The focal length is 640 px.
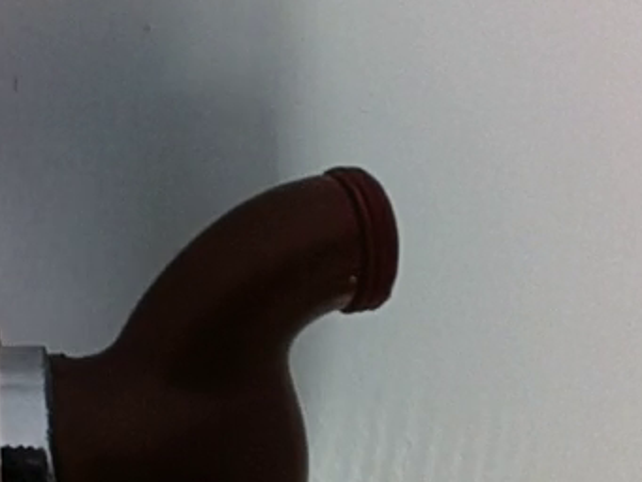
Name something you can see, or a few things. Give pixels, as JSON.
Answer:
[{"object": "water faucet", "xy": [211, 400]}]

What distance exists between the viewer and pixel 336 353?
4.91 inches

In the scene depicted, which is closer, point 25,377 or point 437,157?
point 25,377

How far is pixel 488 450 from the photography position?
0.137 meters

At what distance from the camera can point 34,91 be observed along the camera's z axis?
0.346 feet

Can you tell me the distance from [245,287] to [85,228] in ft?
0.161

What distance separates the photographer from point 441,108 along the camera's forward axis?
12.9 centimetres

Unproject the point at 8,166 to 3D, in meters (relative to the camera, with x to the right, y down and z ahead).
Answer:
(-0.056, -0.014, 0.105)

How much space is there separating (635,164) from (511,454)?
0.075 m

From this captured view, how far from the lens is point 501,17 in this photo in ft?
0.435

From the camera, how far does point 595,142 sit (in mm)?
141

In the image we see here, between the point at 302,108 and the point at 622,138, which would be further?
the point at 622,138

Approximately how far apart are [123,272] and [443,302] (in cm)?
6.4

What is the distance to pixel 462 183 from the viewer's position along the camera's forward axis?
0.430ft

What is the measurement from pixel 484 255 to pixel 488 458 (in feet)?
0.151

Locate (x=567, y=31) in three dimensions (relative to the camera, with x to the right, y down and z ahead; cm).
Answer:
(5.9, -4.8, 13.8)

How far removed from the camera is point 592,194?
14.2 cm

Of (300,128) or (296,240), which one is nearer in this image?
(296,240)
